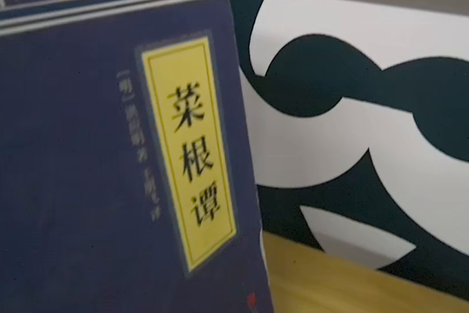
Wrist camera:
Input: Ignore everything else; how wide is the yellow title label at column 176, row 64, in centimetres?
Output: 2.7
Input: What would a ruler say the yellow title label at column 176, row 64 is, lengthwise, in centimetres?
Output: 9.2
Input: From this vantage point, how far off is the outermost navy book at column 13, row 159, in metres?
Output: 0.119
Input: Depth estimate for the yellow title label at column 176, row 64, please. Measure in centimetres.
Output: 15.1
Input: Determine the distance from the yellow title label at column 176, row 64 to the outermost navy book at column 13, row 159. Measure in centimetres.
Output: 6.0
